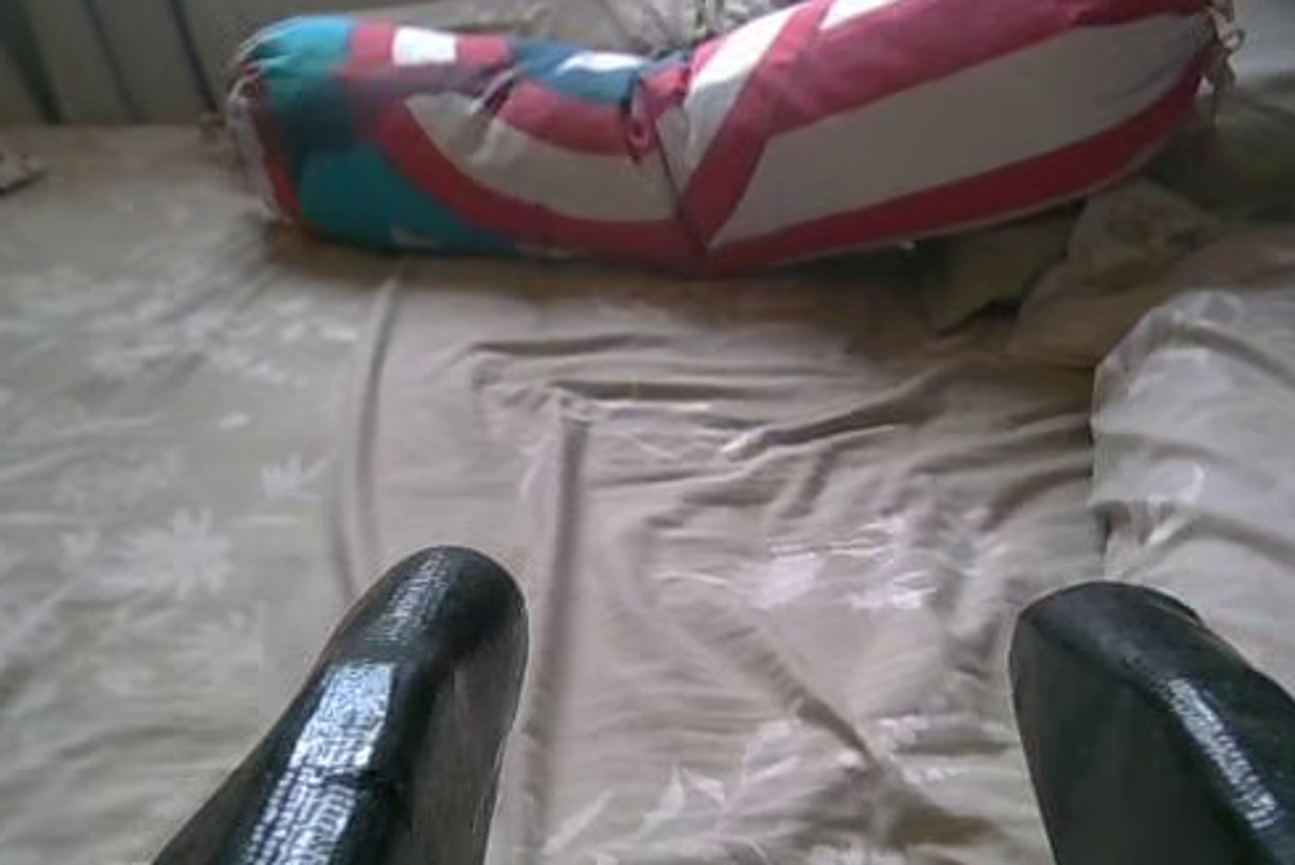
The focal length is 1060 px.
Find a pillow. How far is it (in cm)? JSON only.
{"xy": [989, 78], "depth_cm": 76.6}
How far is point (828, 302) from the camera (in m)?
0.94
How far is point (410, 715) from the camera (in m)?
0.07
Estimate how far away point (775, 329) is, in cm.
90.1
